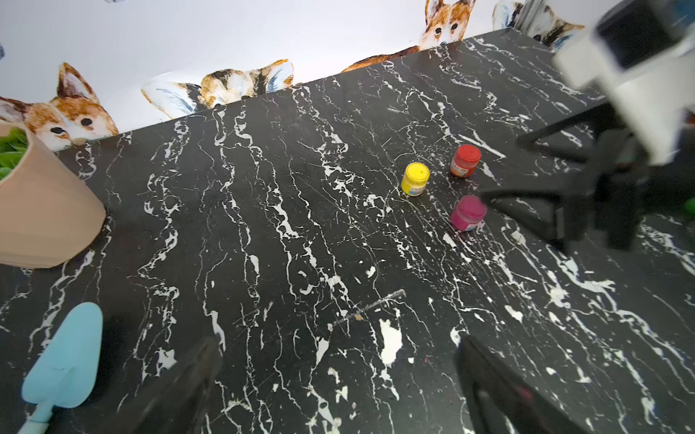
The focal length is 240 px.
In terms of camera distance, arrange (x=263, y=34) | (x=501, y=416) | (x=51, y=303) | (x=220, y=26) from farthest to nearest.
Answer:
(x=263, y=34) > (x=220, y=26) > (x=51, y=303) > (x=501, y=416)

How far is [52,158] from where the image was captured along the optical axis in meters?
0.28

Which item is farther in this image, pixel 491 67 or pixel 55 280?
pixel 491 67

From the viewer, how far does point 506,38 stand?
600 millimetres

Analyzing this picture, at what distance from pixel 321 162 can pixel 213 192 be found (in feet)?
0.56

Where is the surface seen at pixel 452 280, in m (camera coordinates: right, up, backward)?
(0.135, -0.077, -0.292)

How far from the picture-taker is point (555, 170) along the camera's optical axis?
37.6 cm

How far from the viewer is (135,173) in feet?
1.28

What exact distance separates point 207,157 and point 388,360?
0.39 m

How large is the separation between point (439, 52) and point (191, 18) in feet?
1.68

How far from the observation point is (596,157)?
0.562ft

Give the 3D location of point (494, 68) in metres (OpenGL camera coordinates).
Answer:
(0.336, 0.292, -0.530)

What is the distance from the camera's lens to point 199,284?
298mm

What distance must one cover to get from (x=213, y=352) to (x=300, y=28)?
55.2 cm

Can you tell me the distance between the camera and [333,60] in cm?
54.5

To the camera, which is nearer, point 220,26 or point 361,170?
point 361,170

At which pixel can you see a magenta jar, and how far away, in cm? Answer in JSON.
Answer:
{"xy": [466, 219], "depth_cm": 30.2}

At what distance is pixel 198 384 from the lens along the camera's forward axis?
0.255 feet
